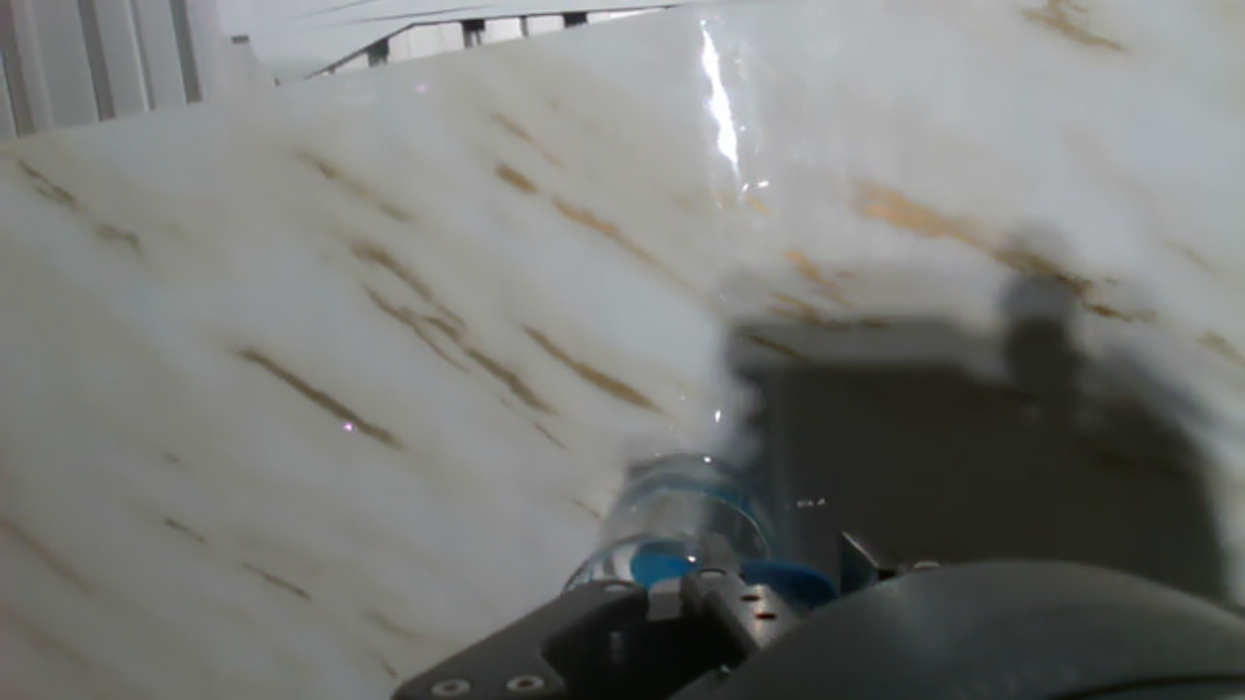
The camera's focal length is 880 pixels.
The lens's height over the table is 15 in.
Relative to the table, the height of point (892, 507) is 0 in.
